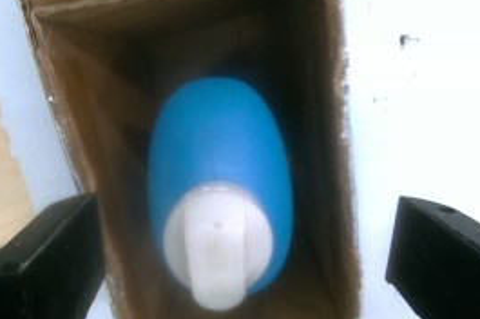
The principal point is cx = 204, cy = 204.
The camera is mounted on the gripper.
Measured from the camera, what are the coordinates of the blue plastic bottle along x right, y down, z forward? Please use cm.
(0.4, -1.2, 12.6)
